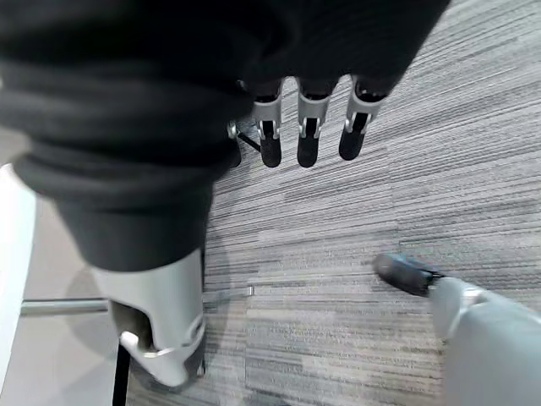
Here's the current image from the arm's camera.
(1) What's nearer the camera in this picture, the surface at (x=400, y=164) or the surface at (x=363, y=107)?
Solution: It looks like the surface at (x=363, y=107) is nearer.
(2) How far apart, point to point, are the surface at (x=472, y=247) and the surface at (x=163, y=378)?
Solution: About 604 mm.
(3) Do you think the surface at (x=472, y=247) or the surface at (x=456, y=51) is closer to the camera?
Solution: Going with the surface at (x=472, y=247).
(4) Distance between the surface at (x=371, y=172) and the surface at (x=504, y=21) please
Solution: Around 409 mm, point to point.
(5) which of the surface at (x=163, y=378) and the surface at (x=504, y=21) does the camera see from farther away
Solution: The surface at (x=504, y=21) is further.
